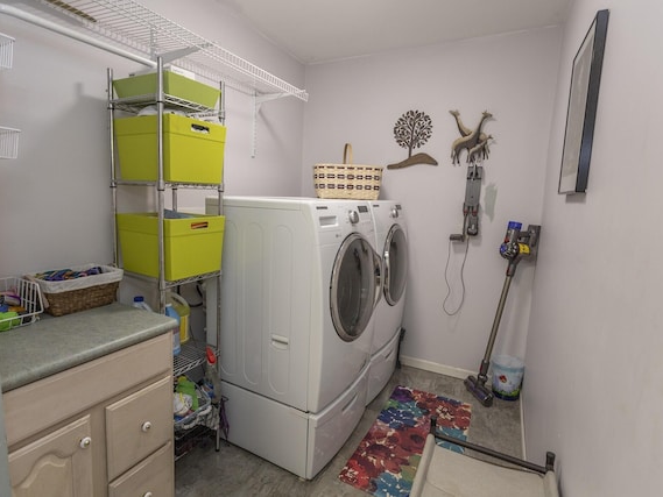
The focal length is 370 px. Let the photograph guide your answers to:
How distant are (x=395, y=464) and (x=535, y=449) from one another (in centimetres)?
68

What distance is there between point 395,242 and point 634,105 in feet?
5.73

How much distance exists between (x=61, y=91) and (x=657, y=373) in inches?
80.4

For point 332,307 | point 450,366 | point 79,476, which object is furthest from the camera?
point 450,366

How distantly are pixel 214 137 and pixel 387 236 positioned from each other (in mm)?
1209

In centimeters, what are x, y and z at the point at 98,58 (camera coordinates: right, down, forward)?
(-105, -85, 162)

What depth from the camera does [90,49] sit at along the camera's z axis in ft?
5.19

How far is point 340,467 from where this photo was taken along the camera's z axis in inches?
76.6

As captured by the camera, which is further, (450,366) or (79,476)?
(450,366)

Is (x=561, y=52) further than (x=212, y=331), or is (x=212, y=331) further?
(x=561, y=52)

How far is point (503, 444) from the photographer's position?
7.32 ft

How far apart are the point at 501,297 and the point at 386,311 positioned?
2.74 feet

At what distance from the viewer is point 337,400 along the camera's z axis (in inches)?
76.0

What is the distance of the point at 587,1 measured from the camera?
1597 mm

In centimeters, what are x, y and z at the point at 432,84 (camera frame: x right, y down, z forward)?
(76, -124, 282)

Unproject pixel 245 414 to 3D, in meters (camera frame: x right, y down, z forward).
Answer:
(-0.47, 0.90, 1.98)

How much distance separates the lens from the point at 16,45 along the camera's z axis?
4.38ft

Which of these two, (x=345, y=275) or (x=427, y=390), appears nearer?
(x=345, y=275)

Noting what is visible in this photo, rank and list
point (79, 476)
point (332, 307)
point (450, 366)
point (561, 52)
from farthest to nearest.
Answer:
1. point (450, 366)
2. point (561, 52)
3. point (332, 307)
4. point (79, 476)

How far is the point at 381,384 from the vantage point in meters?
2.64

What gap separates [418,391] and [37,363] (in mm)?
2408

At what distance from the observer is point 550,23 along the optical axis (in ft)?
8.05

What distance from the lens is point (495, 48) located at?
263cm
